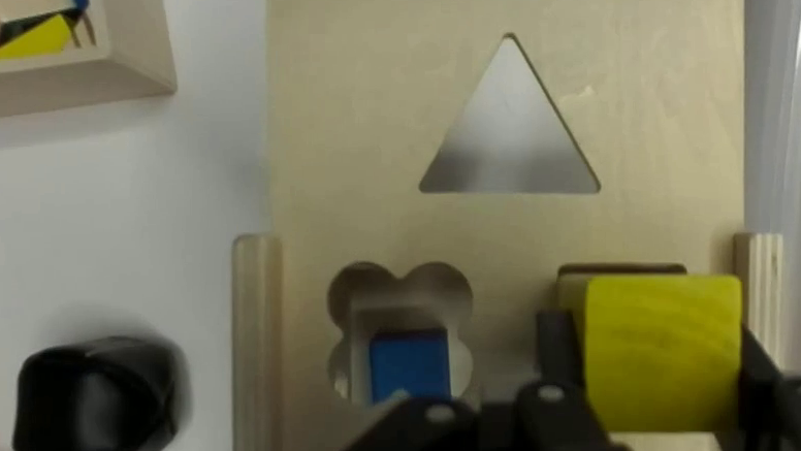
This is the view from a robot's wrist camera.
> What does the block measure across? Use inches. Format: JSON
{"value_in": 1.2}
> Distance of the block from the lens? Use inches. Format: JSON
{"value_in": 5.6}
